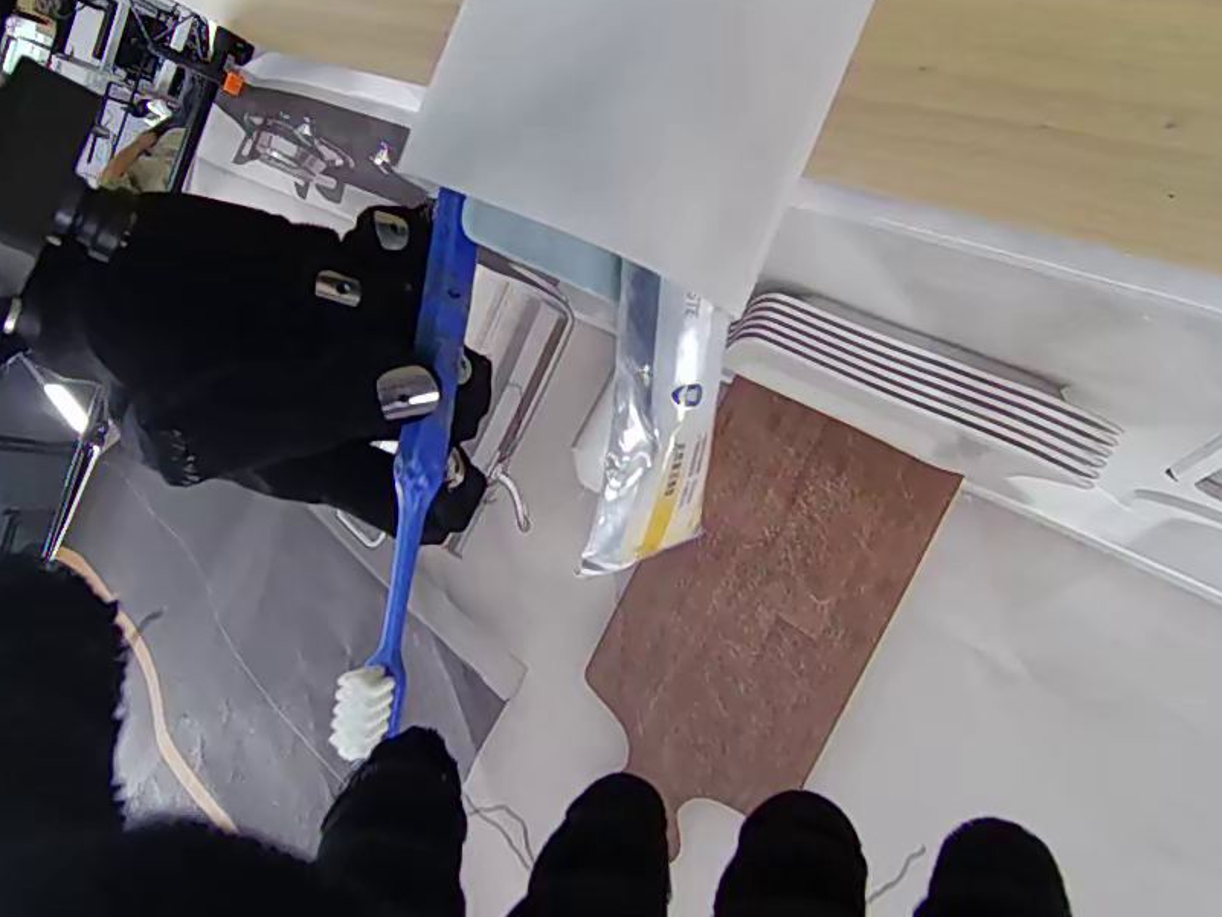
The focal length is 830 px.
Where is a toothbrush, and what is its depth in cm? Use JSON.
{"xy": [421, 429], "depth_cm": 24.1}
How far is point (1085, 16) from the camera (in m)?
0.227
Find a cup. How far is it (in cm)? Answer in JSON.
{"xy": [649, 49], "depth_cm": 18.8}
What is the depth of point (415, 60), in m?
0.681
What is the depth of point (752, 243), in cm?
21.0
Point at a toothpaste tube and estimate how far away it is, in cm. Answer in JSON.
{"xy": [658, 429], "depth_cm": 23.4}
